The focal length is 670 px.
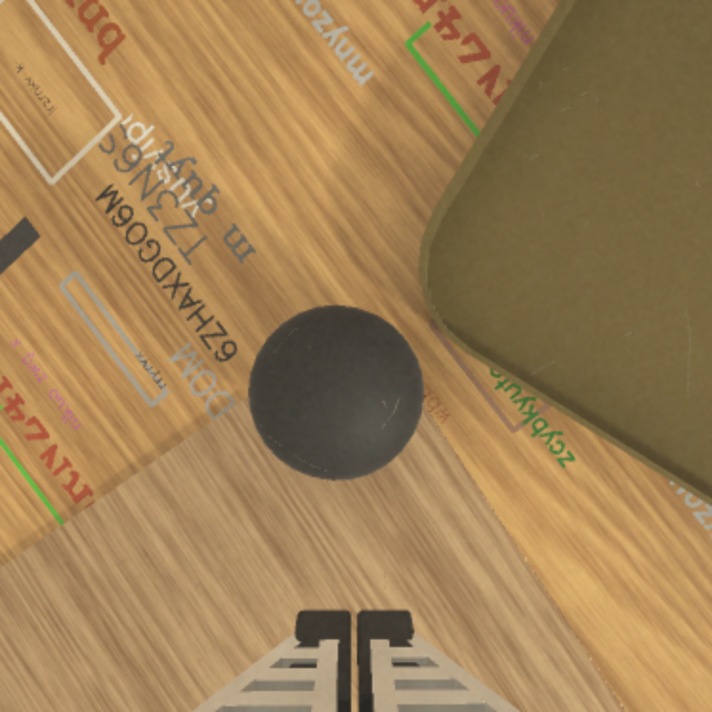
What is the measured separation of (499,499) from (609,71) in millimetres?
149

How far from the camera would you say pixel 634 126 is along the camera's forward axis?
23.0cm

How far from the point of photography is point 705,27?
0.226 meters

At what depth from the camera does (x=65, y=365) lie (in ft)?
0.881

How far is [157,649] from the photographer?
261 mm

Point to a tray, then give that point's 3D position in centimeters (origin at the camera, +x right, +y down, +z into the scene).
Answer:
[705, 210], at (11.5, -4.7, 22.6)

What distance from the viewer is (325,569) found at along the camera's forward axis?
0.249 metres

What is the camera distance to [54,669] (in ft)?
0.882

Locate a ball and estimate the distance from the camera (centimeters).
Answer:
[336, 392], 19.1 centimeters

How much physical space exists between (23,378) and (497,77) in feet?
0.697

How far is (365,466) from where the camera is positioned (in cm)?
20.3

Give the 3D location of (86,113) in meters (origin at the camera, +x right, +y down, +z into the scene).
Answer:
(-0.102, -0.091, 0.266)

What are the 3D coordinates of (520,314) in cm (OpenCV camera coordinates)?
(5.7, -1.4, 23.6)

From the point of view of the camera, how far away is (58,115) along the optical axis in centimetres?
26.8

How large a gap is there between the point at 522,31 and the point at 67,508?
246 mm
